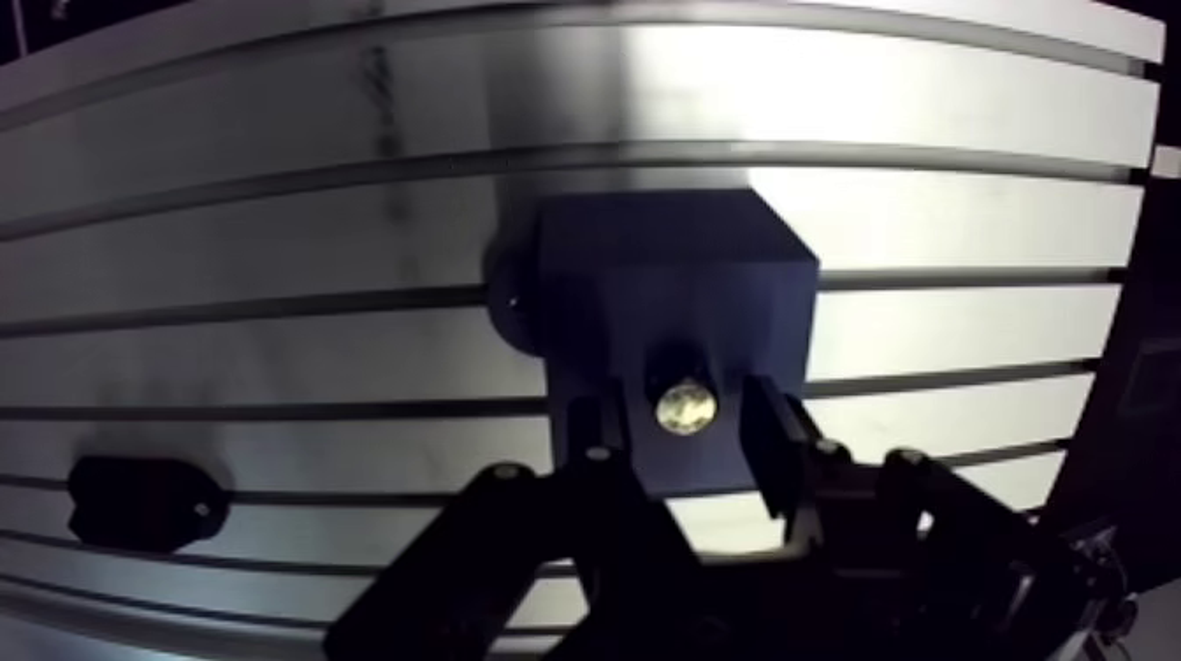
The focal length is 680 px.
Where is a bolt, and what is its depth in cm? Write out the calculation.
Position in the image: (686, 408)
Edge pixels: (665, 429), (706, 388)
Size in pixels = √((706 − 665)² + (429 − 388)²) = 58 px
Real size ≈ 1.6 cm
Depth = focal length × real size ÷ size in pixels = 680 × 1.6 ÷ 58 = 18.8 cm
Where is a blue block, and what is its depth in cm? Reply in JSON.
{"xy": [668, 282], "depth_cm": 17.0}
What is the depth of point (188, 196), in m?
0.234
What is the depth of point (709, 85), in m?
0.212
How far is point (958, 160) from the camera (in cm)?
22.8
